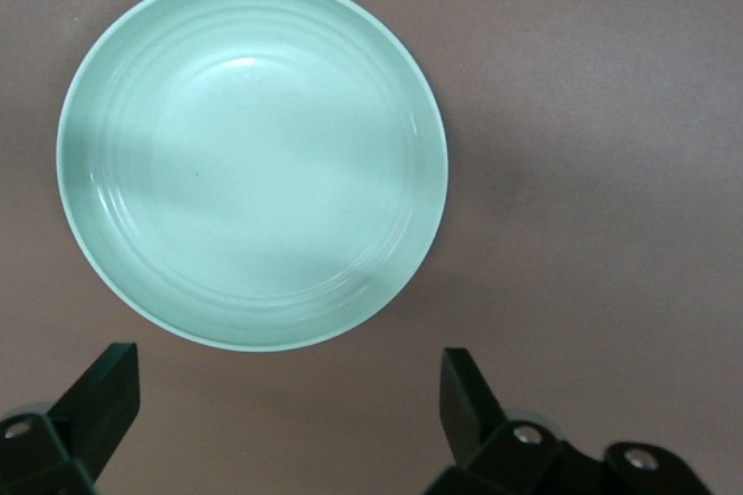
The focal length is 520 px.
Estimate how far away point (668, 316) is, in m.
0.316
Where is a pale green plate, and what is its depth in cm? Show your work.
Position in the image: (252, 157)
Edge pixels: (57, 161), (446, 161)
Size in pixels = 446 - 57 = 389 px
Real size ≈ 19.7 cm
Distance = focal length × real size / size in pixels = 520 × 19.7 / 389 = 26.3 cm
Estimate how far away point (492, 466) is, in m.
0.093
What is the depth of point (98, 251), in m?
0.275
